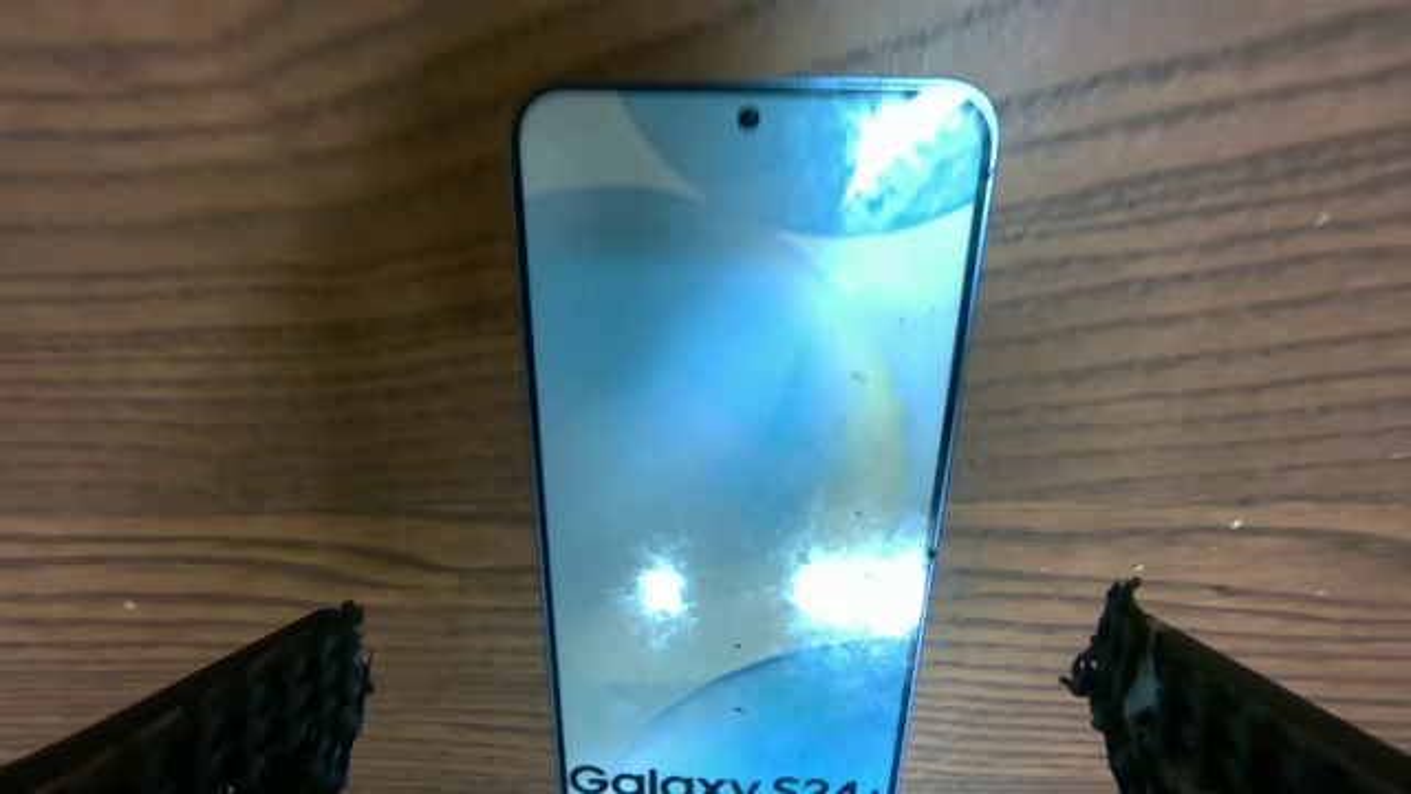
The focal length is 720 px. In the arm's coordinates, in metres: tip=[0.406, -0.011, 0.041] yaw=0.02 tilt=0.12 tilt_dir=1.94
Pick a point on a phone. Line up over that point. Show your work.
Phone: at (739, 398)
Going straight down, the gripper lands at: (711, 512)
Offset right in the picture ≈ 0.004 m
Offset up in the picture ≈ 0.023 m
Picture right, in the arm's axes = (cos(yaw), sin(yaw)) = (cos(0.02), sin(0.02)) = (1.000, 0.020)
Picture up, in the arm's axes = (-sin(yaw), cos(yaw)) = (-0.020, 1.000)
Move = offset right · picture right + offset up · picture up = 0.004 · (1.000, 0.020) + 0.023 · (-0.020, 1.000) = (0.004, 0.023) m
Target = tip + move = (0.406, -0.011) + (0.004, 0.023) = (0.410, 0.012) m
Distance to move = √(0.004² + 0.023²) = 0.023 m
Lined up already (within 0.02 m)? 0.023 ≥ 0.02, so no
